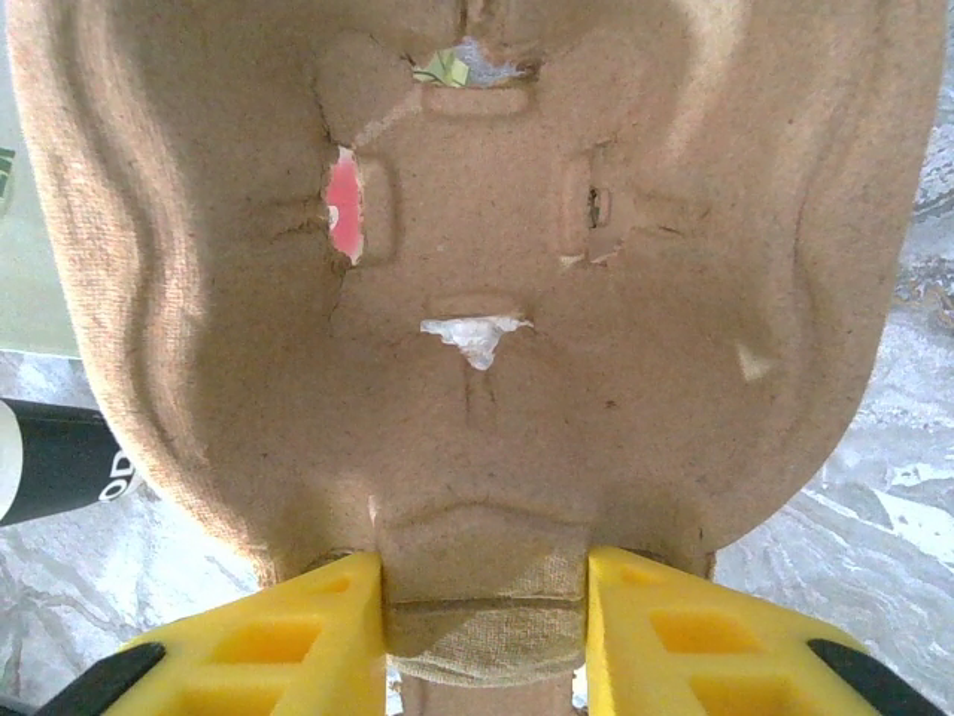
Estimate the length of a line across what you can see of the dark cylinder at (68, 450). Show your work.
True size ≈ 6.8 cm
Endpoints: (68, 406), (68, 510)
Size in pixels = 510 − 406 = 104 px
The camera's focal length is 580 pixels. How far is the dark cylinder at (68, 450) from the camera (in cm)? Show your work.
Distance = focal length × true size ÷ size in pixels = 580 × 6.8 ÷ 104 = 37.9 cm
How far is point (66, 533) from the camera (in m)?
0.453
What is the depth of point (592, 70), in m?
0.096
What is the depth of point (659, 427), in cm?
9.4
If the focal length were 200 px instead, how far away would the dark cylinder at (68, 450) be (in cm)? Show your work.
Distance = focal length × true size ÷ size in pixels = 200 × 6.8 ÷ 104 = 13.1 cm
